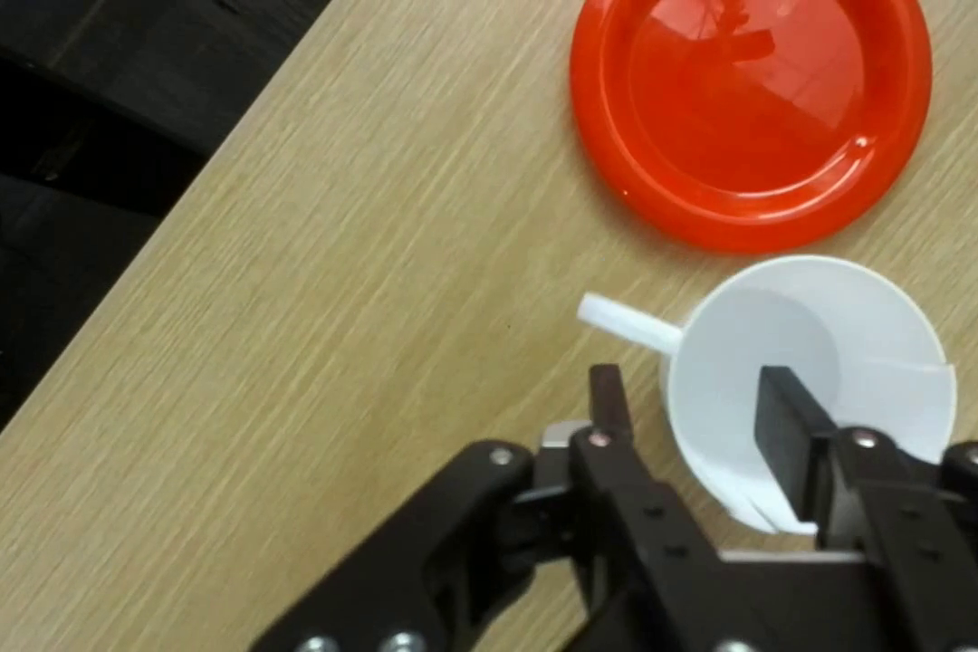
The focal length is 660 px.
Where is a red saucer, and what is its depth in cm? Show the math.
Pixel: (751, 100)
Edge pixels: (578, 126), (922, 126)
Span in pixels = 922 - 578 = 344 px
Physical span: about 12.8 cm
Distance from the camera = focal length * physical span / span in pixels = 660 * 12.8 / 344 = 24.6 cm
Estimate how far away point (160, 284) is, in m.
0.257
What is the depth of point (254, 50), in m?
0.969
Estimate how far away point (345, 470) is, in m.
0.256
